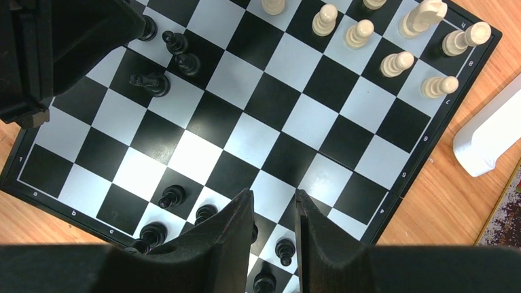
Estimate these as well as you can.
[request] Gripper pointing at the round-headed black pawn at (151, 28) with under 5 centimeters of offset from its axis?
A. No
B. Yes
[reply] A
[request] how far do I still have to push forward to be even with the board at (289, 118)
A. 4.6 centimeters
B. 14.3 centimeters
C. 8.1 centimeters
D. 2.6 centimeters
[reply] C
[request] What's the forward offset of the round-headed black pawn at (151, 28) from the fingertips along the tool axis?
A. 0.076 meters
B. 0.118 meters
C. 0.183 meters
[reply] B
